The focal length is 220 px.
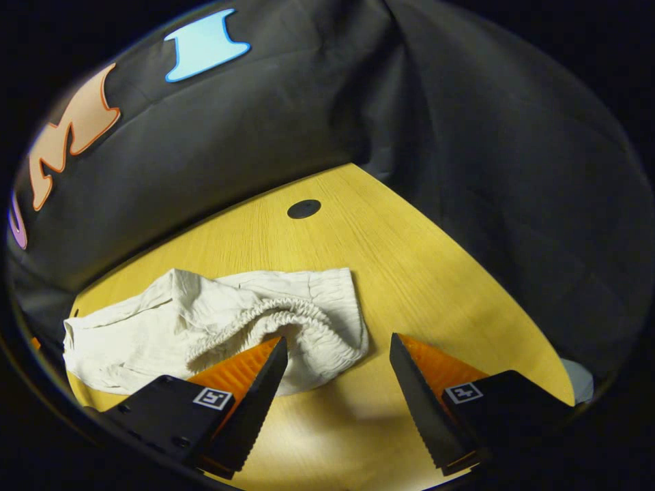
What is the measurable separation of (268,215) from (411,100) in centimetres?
43.3

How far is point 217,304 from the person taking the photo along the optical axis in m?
0.20

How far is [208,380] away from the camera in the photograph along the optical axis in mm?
75

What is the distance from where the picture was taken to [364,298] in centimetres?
19.4

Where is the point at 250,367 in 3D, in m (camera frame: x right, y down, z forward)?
(-0.043, 0.075, 0.096)

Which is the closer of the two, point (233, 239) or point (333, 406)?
point (333, 406)

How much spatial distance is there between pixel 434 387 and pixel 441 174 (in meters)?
0.57

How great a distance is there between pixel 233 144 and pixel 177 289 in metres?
0.27

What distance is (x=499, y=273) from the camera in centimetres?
46.1

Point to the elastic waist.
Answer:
(280, 317)

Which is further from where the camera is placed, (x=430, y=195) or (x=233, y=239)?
(x=430, y=195)

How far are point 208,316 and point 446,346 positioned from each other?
22.2 centimetres

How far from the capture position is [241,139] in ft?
1.02

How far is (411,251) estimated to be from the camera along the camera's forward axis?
0.22 meters

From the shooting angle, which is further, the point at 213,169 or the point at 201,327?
the point at 213,169

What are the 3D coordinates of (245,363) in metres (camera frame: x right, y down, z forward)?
(-0.047, 0.075, 0.099)

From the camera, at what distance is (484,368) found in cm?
11.0

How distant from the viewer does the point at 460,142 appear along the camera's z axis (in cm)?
38.2
